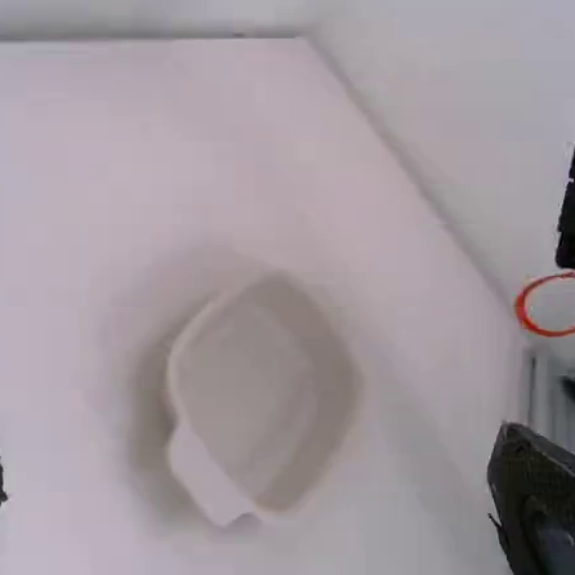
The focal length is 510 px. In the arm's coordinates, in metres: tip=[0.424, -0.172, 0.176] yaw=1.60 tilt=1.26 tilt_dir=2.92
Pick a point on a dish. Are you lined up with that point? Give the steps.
Dish: pixel (259, 401)
Spot straight below the gripper: left of the picture
Offset right in the picture ≈ 0.169 m
Offset up in the picture ≈ 0.141 m
Picture right, in the arm's axes = (cos(yaw), sin(yaw)) = (cos(1.60), sin(1.60)) = (-0.029, 1.000)
Picture up, in the arm's axes = (-sin(yaw), cos(yaw)) = (-1.000, -0.029)
Move = offset right × picture right + offset up × picture up = 0.169 × (-0.029, 1.000) + 0.141 × (-1.000, -0.029) = (-0.146, 0.165) m
Goal = tip + move = (0.424, -0.172) + (-0.146, 0.165) = (0.278, -0.007) m
Length of the move = √((-0.146)² + 0.165²) = 0.220 m
Lined up (within 0.02 m)? 0.220 ≥ 0.02, so no
